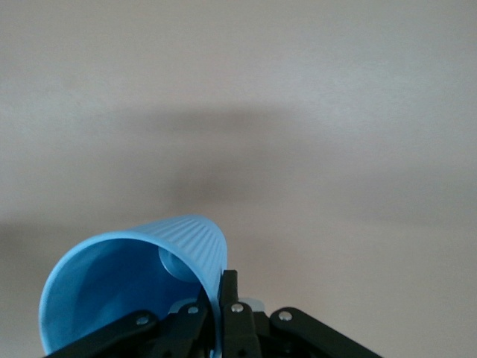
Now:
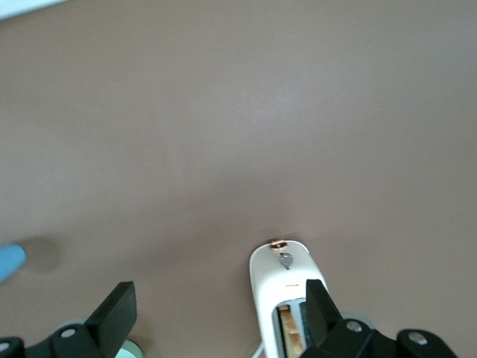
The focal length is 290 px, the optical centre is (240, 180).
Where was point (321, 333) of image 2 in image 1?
on the gripper
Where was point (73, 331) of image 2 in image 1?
on the gripper
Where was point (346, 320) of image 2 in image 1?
on the gripper
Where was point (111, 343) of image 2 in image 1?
on the gripper
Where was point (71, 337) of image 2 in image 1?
on the gripper
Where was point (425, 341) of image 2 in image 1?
on the gripper
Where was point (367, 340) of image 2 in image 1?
on the gripper
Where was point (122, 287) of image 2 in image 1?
on the gripper
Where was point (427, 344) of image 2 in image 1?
on the gripper
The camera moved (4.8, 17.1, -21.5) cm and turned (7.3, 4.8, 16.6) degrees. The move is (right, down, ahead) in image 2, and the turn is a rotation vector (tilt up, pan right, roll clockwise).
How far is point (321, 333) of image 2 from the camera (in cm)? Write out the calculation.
Match in image 1: it moves with the camera, so can't triangulate
Estimated depth ≈ 11.8 cm
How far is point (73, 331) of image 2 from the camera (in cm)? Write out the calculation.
Match in image 1: it moves with the camera, so can't triangulate
Estimated depth ≈ 10.5 cm
